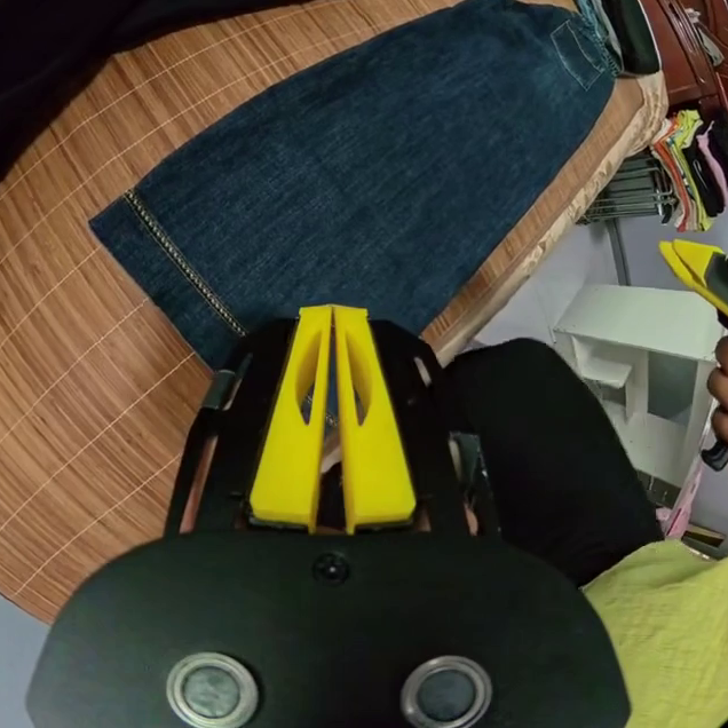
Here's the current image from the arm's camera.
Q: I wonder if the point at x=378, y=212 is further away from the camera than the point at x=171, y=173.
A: Yes.
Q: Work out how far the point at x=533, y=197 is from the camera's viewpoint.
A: 17.6 inches.
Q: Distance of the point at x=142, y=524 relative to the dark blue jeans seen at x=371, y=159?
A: 20.9 inches.
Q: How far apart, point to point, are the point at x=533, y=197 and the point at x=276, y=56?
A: 17.2 inches.
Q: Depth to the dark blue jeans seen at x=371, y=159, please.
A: 13.3 inches.
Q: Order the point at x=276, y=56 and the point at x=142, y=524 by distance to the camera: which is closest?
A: The point at x=276, y=56.
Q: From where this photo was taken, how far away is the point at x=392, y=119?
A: 13.1 inches.
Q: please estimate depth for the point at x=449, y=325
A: 16.9 inches.
